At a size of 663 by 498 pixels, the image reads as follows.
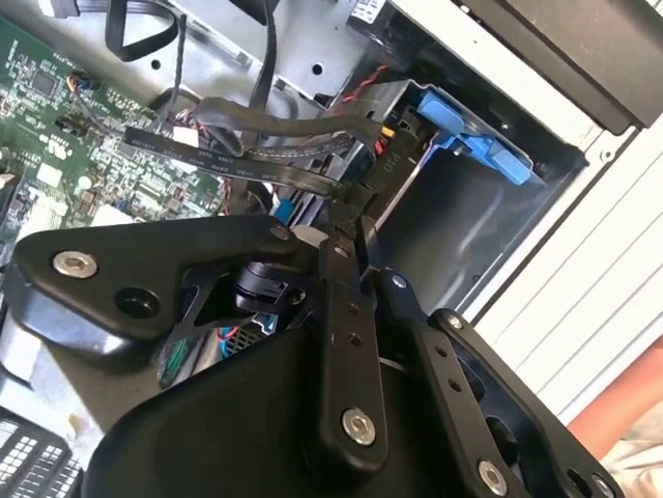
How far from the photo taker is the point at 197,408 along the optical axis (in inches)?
2.47

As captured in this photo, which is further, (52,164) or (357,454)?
(52,164)

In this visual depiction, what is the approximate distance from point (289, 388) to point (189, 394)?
0.060 feet

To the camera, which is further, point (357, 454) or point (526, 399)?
point (526, 399)

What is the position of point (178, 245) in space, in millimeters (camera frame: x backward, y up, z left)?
(-86, 1, 32)

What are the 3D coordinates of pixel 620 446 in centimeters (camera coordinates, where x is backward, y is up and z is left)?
(-63.0, -30.8, -44.9)

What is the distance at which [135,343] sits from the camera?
64 mm

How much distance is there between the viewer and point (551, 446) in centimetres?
8.2

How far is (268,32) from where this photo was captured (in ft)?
0.567

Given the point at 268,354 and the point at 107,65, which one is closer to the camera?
the point at 268,354

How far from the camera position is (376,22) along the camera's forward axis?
142 millimetres

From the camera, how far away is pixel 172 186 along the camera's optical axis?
0.278 m

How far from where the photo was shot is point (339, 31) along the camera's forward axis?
0.591ft

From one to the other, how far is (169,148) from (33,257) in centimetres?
9.3

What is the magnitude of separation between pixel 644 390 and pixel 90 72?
58.0 centimetres

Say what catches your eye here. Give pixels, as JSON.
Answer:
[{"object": "flat black cable", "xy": [260, 167]}]

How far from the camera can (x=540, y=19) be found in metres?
0.119

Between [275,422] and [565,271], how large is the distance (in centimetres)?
35.6
